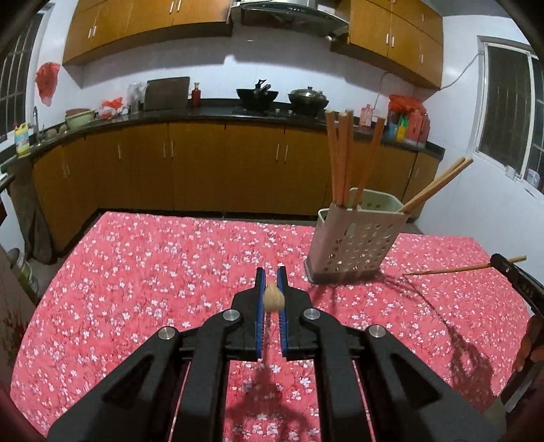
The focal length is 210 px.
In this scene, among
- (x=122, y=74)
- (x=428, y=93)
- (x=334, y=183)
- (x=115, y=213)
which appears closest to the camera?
(x=334, y=183)

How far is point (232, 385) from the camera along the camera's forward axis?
0.174 m

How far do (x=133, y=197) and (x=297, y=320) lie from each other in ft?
5.550

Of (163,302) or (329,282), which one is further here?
(329,282)

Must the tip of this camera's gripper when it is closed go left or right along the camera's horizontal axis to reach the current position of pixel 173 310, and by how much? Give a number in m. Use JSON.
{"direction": "left", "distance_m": 0.131}

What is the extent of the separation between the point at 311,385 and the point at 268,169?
1.327 meters

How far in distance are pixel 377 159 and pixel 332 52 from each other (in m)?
1.094

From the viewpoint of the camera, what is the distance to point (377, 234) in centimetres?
27.8

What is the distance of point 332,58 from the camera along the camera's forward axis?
143.1 centimetres

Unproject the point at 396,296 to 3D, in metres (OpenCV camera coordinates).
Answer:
(0.222, 0.135, 0.305)

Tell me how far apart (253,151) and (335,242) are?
1.159 meters

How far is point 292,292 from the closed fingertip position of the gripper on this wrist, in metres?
0.042

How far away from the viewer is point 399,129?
163.5 cm

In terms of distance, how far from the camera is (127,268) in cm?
28.4

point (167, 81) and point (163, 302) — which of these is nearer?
point (163, 302)

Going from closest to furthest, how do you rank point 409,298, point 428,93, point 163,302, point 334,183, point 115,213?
point 334,183 < point 163,302 < point 409,298 < point 115,213 < point 428,93

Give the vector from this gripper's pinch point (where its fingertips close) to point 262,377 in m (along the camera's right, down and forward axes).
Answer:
(-0.010, 0.141, 0.056)

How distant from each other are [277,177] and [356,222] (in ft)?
4.005

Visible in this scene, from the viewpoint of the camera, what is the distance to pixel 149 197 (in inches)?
54.54

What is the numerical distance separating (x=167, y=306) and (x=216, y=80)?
5.978ft

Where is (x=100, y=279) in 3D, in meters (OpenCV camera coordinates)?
(-0.278, 0.096, 0.246)

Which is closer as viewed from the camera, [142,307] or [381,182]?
[142,307]

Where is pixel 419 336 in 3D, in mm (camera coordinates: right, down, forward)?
(234, 183, 232)

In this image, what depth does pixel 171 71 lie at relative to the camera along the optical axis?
4.393ft

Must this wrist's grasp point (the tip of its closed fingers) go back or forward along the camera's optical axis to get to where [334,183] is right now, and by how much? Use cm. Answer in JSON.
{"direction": "forward", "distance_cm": 9.3}

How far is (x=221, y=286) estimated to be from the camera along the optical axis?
11.59 inches

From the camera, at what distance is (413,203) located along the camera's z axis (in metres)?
0.246
